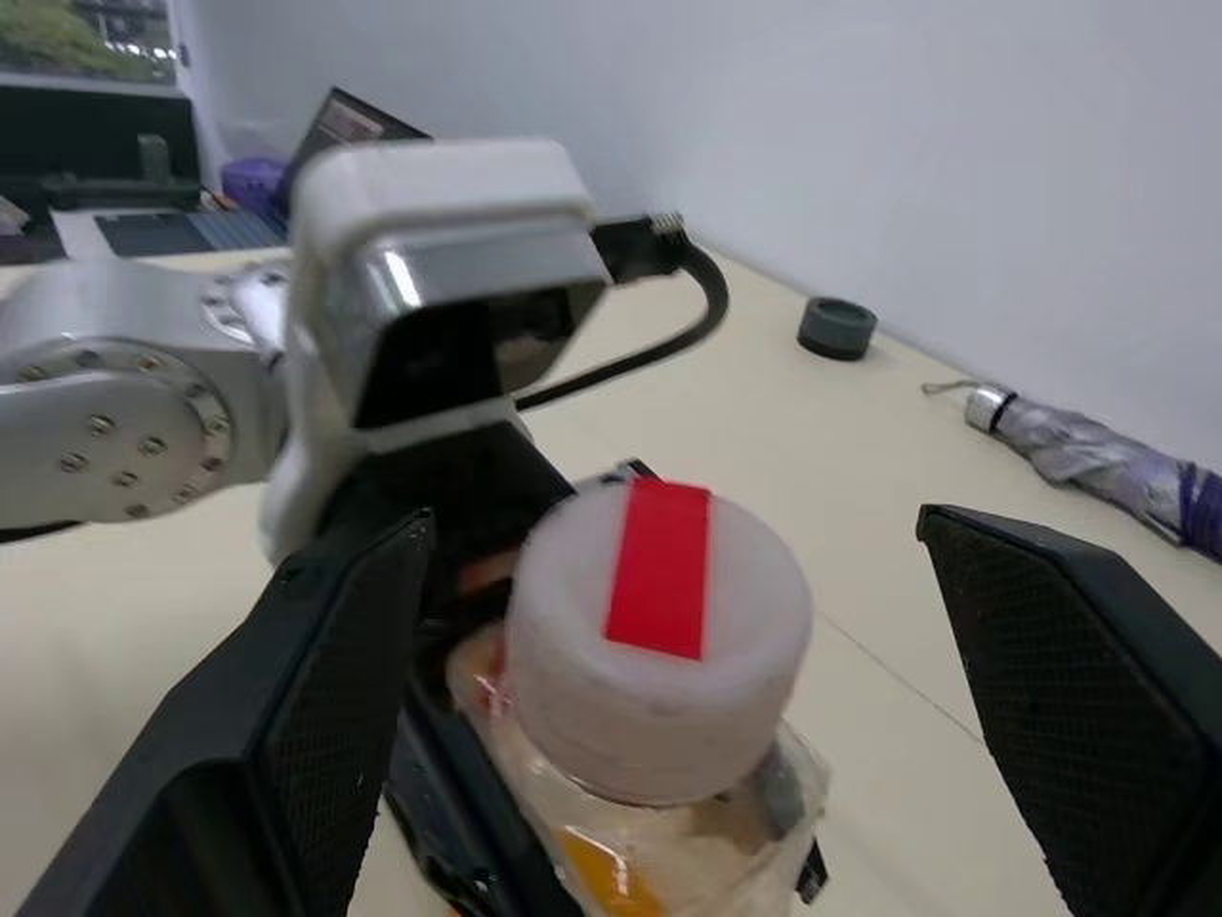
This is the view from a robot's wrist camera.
For the cap, the width is 3.8 cm.
The z-distance from the camera to the cap is 9.6 cm.
